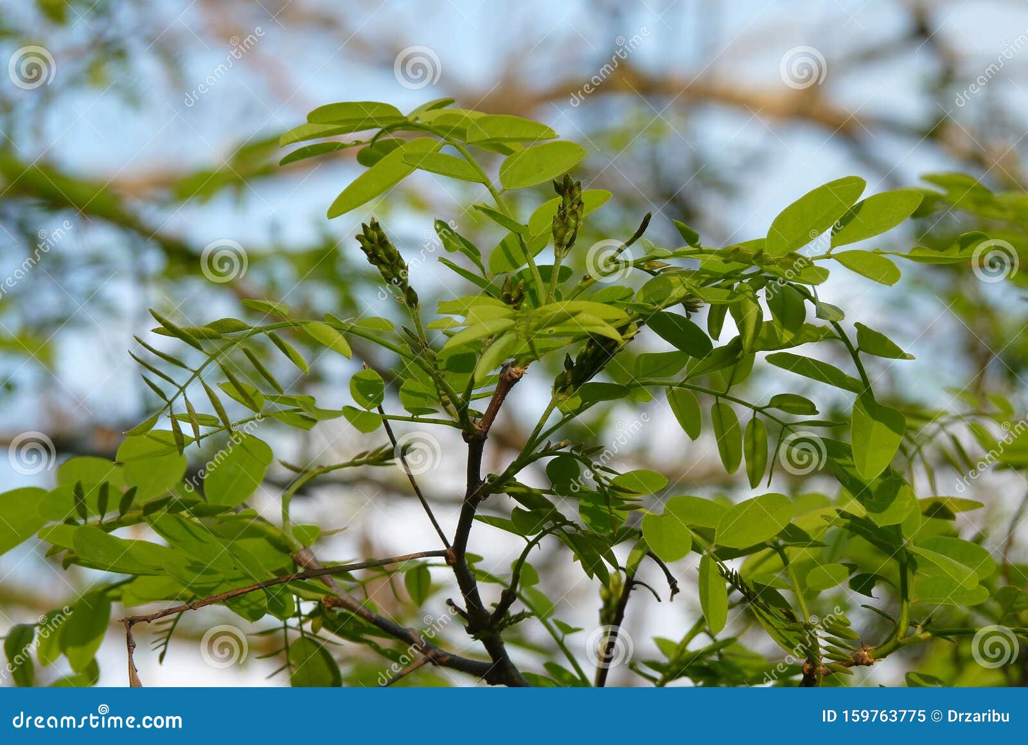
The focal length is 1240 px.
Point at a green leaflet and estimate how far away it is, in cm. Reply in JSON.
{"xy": [381, 176], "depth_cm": 28.7}
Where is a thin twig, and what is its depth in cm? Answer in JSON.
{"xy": [280, 582], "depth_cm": 29.7}
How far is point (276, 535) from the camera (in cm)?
33.4
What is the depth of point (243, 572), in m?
0.321
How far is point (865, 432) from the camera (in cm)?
29.2
